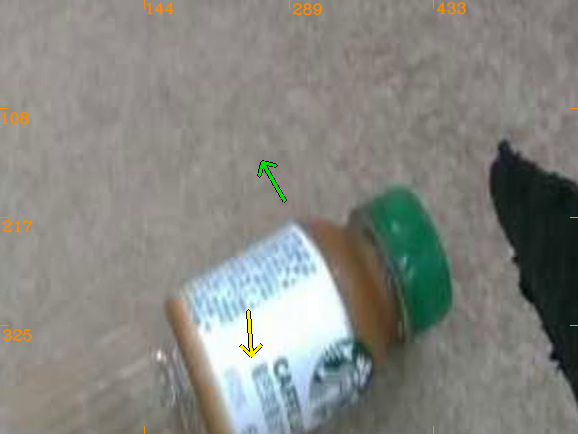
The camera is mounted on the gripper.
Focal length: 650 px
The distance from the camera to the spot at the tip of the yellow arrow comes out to 21 cm.
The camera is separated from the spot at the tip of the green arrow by 29 cm.
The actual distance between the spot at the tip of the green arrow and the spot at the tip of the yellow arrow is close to 9 cm.
